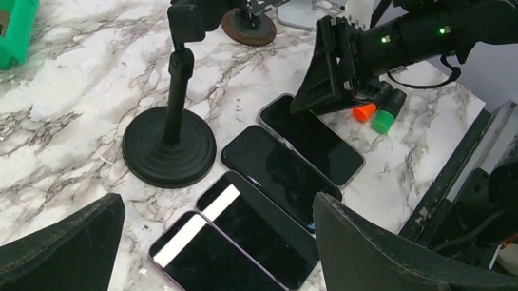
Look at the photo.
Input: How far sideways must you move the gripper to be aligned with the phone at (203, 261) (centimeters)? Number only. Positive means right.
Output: -2.5
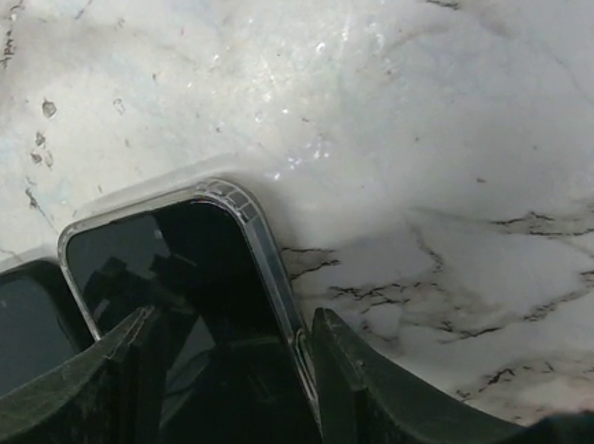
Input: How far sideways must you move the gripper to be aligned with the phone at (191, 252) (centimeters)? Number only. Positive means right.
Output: -1.3
